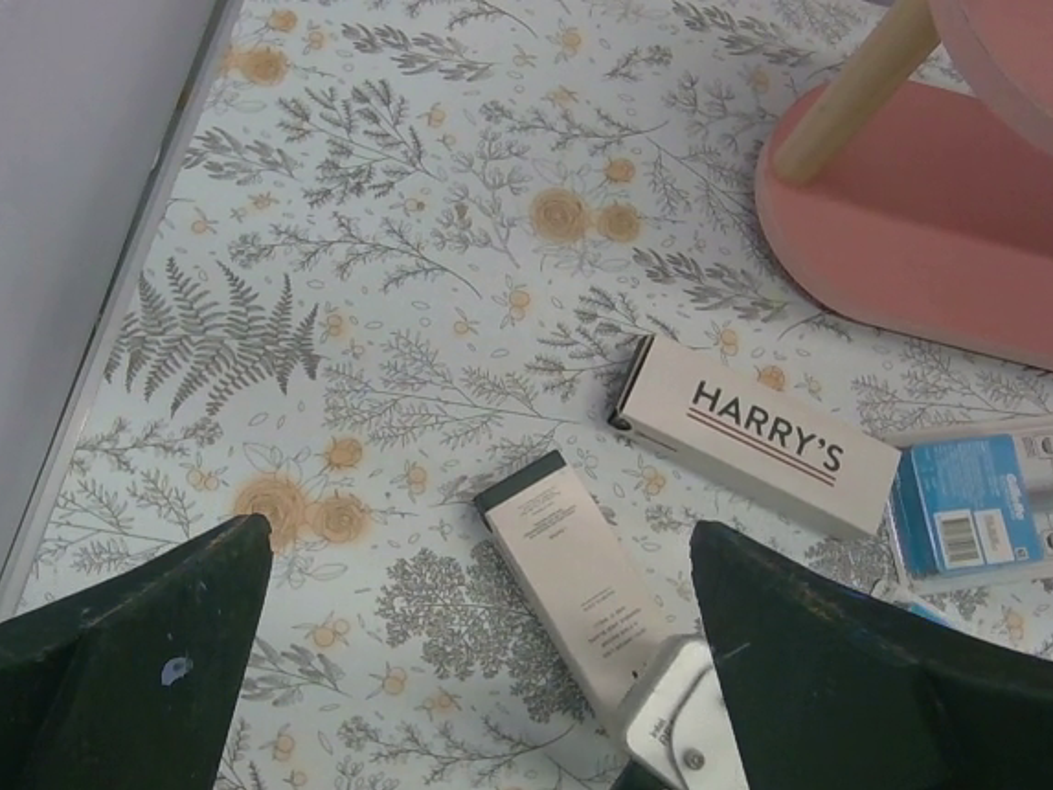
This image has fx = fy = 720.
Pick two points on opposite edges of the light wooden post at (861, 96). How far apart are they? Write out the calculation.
Physical size ≈ 2.7 cm
Endpoints: (838, 76), (875, 109)
Size in pixels = √((875 − 838)² + (109 − 76)²) = 50 px
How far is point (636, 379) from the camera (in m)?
0.42
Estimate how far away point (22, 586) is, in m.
0.40
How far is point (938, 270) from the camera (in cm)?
46.0
